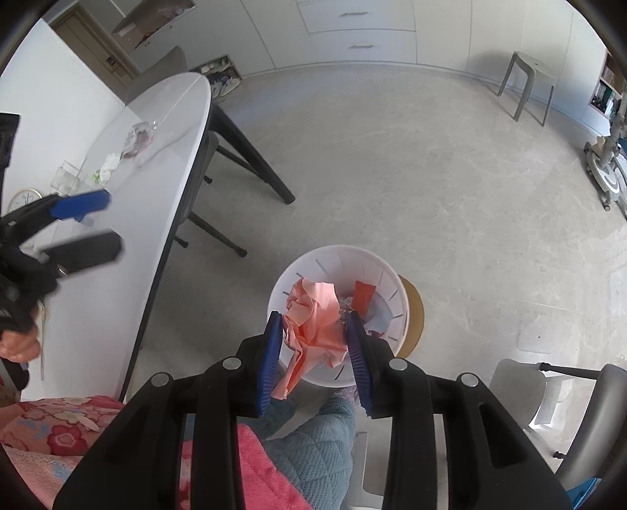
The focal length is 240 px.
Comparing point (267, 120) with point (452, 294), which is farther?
point (267, 120)

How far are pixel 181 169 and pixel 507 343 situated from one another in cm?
112.1

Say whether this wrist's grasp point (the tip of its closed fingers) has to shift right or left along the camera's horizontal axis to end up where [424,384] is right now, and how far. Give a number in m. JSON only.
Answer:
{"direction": "right", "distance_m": 0.033}

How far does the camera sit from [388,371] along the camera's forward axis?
0.068 metres

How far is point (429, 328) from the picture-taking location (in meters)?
0.784

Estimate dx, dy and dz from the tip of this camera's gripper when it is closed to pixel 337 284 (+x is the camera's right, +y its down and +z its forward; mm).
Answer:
(60, 19, 417)

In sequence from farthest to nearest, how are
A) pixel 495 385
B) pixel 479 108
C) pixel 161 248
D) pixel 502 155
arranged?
pixel 479 108
pixel 502 155
pixel 495 385
pixel 161 248

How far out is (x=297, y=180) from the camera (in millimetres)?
1150

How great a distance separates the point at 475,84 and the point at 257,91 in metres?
1.685

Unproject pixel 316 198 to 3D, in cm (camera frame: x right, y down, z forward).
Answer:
(2.1, -28.5, 108.5)

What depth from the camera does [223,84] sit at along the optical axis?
171.1 centimetres

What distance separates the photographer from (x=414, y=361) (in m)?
0.764

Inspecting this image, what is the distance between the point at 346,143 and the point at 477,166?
2.272 feet

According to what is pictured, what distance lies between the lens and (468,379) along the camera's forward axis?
57 mm

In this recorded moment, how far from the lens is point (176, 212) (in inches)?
10.95

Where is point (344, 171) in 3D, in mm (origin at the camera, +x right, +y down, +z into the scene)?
(157, -426, 1093)

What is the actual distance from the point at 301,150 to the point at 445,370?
123.7 cm

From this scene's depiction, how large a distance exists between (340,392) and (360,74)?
75.59 inches

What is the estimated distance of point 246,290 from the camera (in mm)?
1040

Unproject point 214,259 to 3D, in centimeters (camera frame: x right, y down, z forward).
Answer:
(-49.0, -0.6, 114.6)

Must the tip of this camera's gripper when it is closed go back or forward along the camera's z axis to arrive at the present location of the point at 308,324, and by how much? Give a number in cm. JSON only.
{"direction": "back", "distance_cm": 2.8}

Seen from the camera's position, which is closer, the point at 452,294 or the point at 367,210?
the point at 452,294

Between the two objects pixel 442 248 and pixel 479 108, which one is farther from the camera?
pixel 479 108

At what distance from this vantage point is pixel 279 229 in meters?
1.087

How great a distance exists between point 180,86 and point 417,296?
0.871m

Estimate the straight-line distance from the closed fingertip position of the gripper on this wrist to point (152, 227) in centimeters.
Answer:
27.7

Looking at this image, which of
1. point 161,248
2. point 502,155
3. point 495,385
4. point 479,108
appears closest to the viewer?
point 161,248
